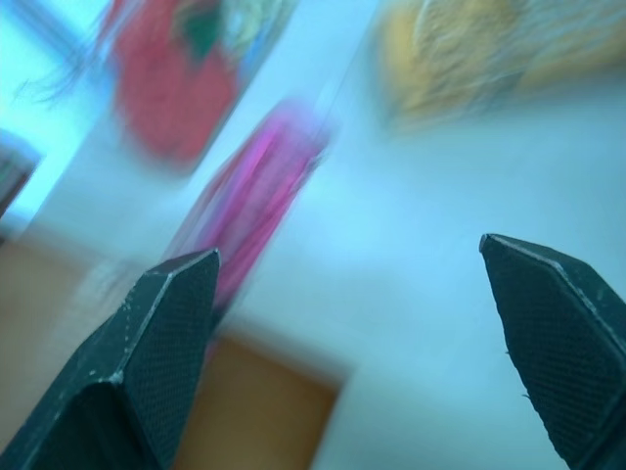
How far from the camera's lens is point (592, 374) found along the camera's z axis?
63 mm

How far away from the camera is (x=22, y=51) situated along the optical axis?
1.574 ft

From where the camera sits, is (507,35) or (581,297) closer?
(581,297)

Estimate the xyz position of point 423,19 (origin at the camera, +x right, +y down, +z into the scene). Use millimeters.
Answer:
(121, -239, 420)

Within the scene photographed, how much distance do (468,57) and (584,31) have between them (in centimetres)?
9.8

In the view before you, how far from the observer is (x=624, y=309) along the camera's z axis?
0.06m

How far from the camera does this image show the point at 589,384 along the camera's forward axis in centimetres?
6.4

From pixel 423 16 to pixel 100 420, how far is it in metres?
0.48

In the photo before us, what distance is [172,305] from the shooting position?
0.240 feet

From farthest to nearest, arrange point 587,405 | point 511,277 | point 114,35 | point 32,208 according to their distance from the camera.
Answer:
point 32,208 > point 114,35 > point 511,277 > point 587,405

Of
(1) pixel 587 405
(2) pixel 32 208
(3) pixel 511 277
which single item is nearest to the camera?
(1) pixel 587 405

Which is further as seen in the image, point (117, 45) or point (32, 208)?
point (32, 208)

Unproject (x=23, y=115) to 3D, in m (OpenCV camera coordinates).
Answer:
(-0.378, -0.159, 0.498)

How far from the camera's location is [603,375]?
0.06 meters

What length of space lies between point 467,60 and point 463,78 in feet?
0.08

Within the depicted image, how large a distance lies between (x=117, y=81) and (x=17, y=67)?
20.7cm

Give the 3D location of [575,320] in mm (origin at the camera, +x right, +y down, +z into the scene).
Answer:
(46, 15, 66)

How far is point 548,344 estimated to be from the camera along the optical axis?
0.245 feet

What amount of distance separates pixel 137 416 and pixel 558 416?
0.07 metres

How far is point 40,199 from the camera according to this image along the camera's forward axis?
56.7 cm

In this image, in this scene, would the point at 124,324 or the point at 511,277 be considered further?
the point at 511,277

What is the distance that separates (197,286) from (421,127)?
370mm

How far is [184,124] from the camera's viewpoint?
44.5 centimetres
